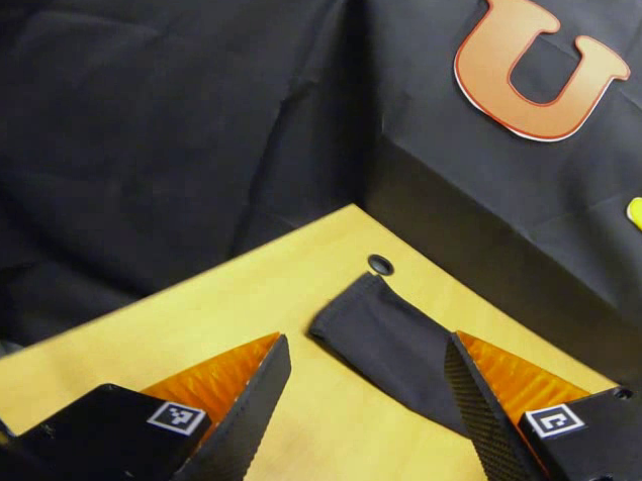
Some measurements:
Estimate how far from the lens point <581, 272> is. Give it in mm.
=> Close to 459 millimetres.
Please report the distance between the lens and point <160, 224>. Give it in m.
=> It's 0.671 metres away.
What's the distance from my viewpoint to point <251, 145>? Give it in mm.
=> 644 millimetres from the camera.
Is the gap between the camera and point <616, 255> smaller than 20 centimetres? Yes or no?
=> no
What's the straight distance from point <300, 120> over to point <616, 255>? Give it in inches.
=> Just about 28.2 inches.
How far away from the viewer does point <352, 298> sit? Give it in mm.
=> Point <352, 298> sits about 425 millimetres away.
